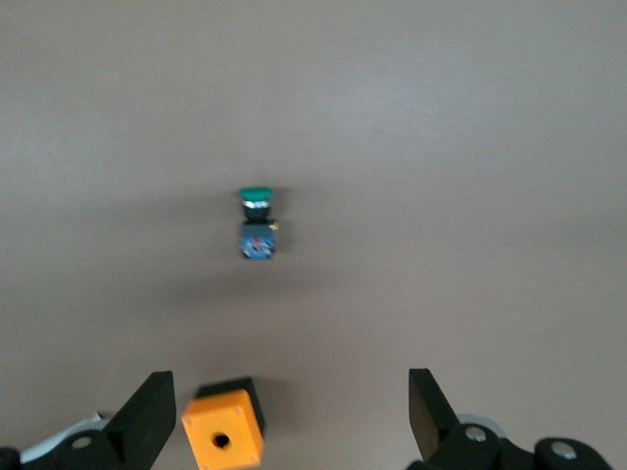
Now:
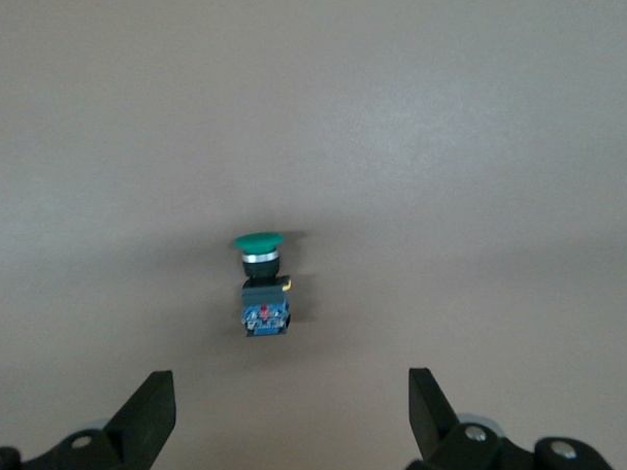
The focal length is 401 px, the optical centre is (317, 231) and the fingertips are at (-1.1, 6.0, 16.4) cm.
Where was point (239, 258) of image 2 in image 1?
[240, 203]
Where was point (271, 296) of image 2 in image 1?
[262, 232]
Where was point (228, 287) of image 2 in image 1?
[230, 223]
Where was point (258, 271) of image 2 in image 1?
[254, 214]
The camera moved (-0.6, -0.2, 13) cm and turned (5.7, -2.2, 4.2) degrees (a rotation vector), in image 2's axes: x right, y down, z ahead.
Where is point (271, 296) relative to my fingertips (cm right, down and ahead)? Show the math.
Same point in image 1: (262, 232)
Lens distortion: small
Without the rotation = (262, 232) rotated by (-5.7, 2.2, -4.2) degrees = (279, 275)
Shift in y = 275 - 296 = -21 px
Pixels from centre = 275 - 231 = 44 px
Depth = (focal length · move down - pixels from centre · move ahead) / shift = (401 · (-0.2) - 44 · 13) / (-21) = (-80.2 - 572) / (-21) = -652.2 / (-21) = 31.1 cm
Right of the camera = (x - centre x) · depth / focal length = (271 - 317) · 31.1 / 401 = -3.6 cm
Down from the camera = (y - centre y) · depth / focal length = (296 - 231) · 31.1 / 401 = 5.0 cm
Offset = (right, down, depth) - fingertips = (-3.6, 5.0, 31.1) - (-1.1, 6.0, 16.4) = (-2.5, -1.0, 14.7) cm
Between the fingers? no
